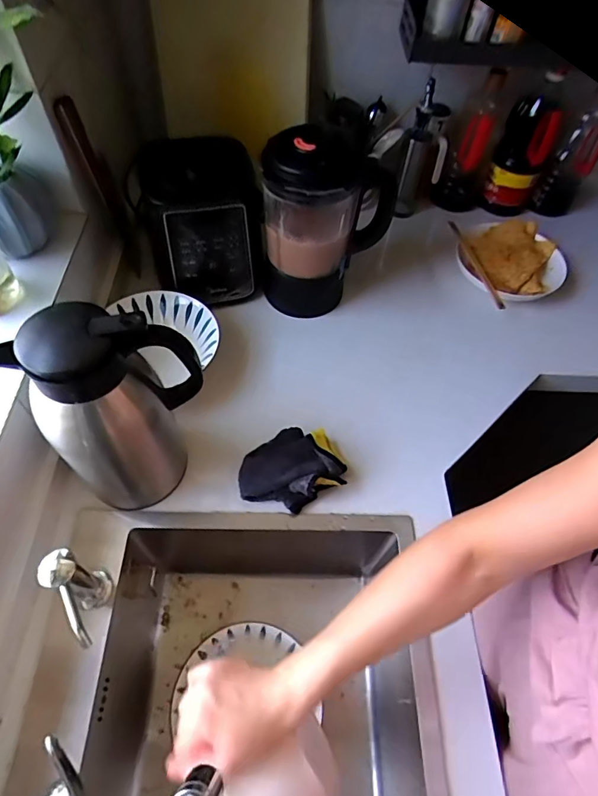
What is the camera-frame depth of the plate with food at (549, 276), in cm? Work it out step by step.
Opposite edges: (457, 264), (567, 264)
Physical size across the view ≈ 20.6 cm
Size in the image = 567 − 457 = 110 px
Focal length ≈ 460 px
Distance = focal length × physical size ÷ size in the image = 460 × 20.6 ÷ 110 = 86.1 cm
